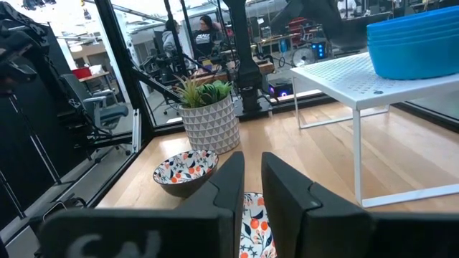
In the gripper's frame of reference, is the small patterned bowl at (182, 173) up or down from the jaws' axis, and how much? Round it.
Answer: 19 cm down.
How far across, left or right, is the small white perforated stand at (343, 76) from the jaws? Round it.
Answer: 18 cm to the right.
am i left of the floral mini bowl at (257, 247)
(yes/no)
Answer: Yes.
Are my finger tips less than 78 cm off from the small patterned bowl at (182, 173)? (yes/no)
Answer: Yes.
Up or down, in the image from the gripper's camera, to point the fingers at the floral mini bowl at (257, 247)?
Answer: Down.
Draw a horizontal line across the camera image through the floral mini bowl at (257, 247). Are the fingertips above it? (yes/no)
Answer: Yes.
